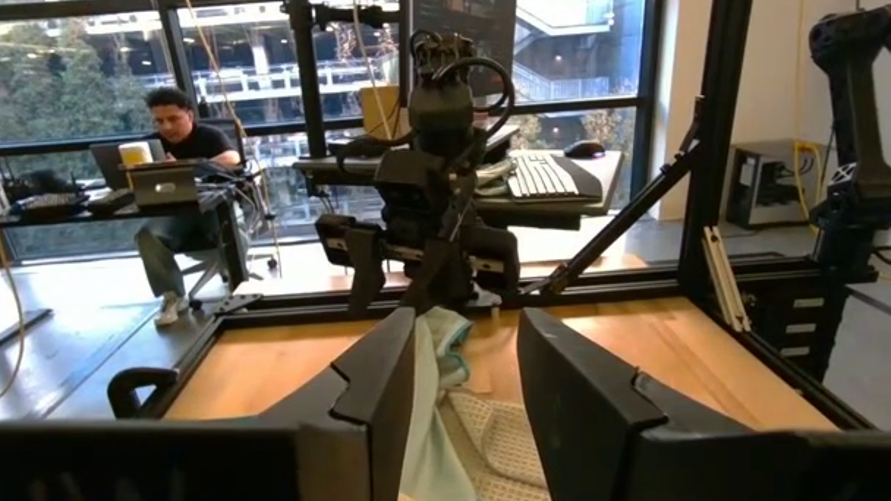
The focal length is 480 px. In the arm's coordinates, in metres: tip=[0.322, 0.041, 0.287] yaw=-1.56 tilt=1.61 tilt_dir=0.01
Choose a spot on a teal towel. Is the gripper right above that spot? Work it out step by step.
Teal towel: at (437, 484)
Where the gripper would land: below the picture
Offset right in the picture ≈ -0.021 m
Offset up in the picture ≈ 0.234 m
Picture right, in the arm's axes = (cos(yaw), sin(yaw)) = (cos(-1.56), sin(-1.56)) = (0.011, -1.000)
Picture up, in the arm's axes = (-sin(yaw), cos(yaw)) = (1.000, 0.011)
Move = offset right × picture right + offset up × picture up = -0.021 × (0.011, -1.000) + 0.234 × (1.000, 0.011) = (0.234, 0.024) m
Target = tip + move = (0.322, 0.041) + (0.234, 0.024) = (0.556, 0.065) m
Length of the move = √(0.234² + 0.024²) = 0.235 m
Lined up (within 0.02 m)? 0.235 ≥ 0.02, so no
